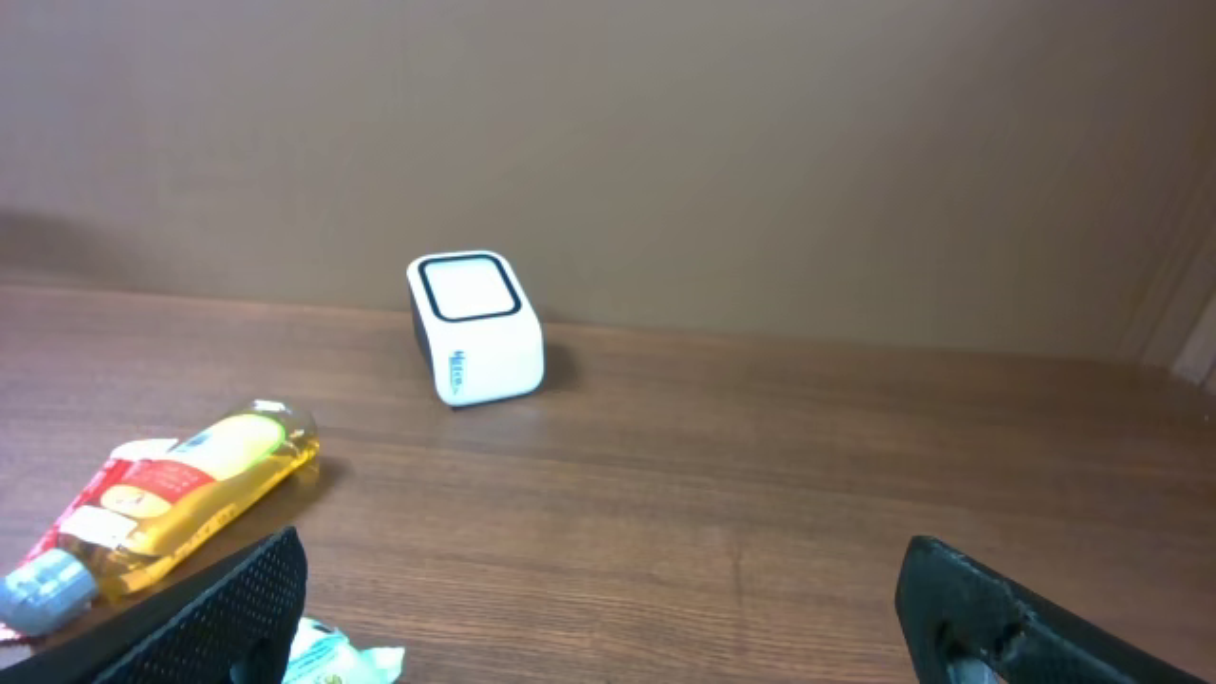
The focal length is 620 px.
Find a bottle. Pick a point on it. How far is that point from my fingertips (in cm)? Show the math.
Where the fingertips would meet: pixel (601, 566), depth ≈ 9.5 cm
Bottle: pixel (141, 521), depth ≈ 30.1 cm
Forward = object depth - fingertip depth = 30.1 - 9.5 = 20.6 cm
Right of the fingertips ≈ -22.7 cm
Down from the fingertips ≈ 5.5 cm
Total distance = √(forward² + right² + down²) = √(20.6² + (-22.7)² + 5.5²) = 31.1 cm
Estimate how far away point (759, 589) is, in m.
0.33
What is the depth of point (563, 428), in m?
0.46
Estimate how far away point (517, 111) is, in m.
0.55
